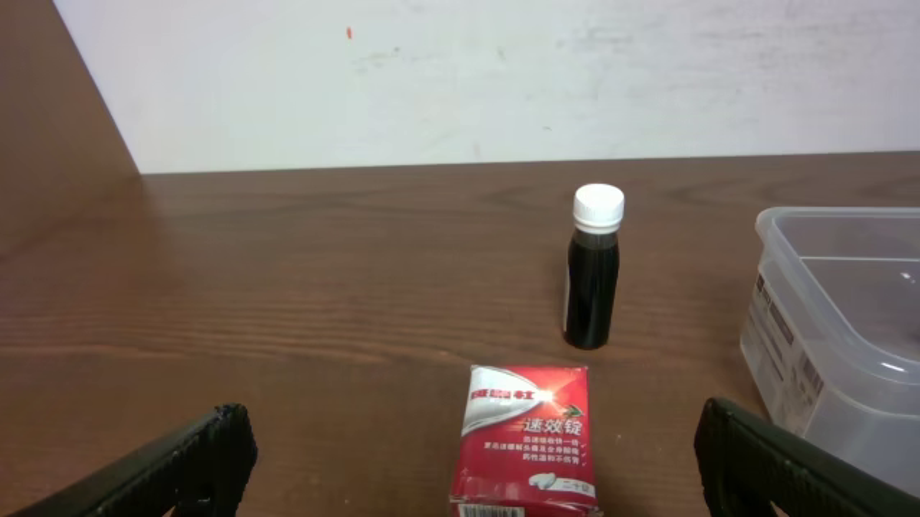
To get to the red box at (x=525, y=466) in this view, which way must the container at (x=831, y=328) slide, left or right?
left

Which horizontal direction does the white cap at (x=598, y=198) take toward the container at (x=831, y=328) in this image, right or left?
right

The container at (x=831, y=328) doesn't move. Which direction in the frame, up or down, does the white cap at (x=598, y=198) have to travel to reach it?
down

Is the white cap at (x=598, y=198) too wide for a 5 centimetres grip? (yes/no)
no

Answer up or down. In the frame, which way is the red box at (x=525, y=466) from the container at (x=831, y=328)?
down

